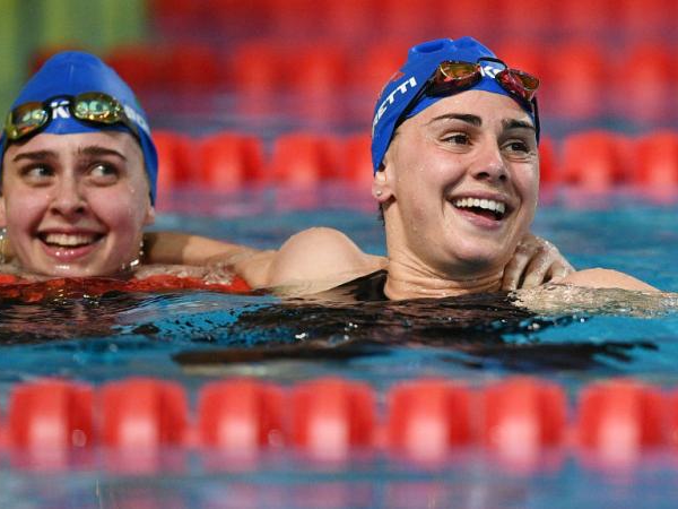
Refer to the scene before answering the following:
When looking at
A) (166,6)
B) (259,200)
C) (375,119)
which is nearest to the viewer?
(375,119)

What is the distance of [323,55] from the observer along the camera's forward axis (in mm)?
21672

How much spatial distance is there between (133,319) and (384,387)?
3.71 feet

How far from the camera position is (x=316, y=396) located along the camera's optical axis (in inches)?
301

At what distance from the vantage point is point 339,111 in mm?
19625

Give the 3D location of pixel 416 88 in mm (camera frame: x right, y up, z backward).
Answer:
(220, 469, -8822)

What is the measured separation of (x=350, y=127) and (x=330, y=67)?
10.3 ft

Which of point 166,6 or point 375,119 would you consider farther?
point 166,6

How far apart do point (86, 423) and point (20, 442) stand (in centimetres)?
19

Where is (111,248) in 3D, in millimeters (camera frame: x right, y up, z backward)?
(-721, 20, -9847)

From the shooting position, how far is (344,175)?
633 inches

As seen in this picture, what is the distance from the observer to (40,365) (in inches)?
329

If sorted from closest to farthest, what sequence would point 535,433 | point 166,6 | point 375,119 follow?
point 535,433
point 375,119
point 166,6

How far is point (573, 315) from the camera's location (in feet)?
27.6

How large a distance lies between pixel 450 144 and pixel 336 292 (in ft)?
2.63

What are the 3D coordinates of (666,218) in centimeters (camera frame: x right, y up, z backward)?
(144, 16, -1368)

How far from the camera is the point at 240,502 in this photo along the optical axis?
6.55 metres

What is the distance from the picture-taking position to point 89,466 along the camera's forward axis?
7.21 metres

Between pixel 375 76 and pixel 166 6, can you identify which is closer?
pixel 375 76

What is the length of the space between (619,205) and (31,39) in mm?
9000

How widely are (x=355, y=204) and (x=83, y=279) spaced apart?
5053mm

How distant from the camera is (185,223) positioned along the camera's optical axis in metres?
13.8

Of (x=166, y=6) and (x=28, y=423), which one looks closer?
(x=28, y=423)
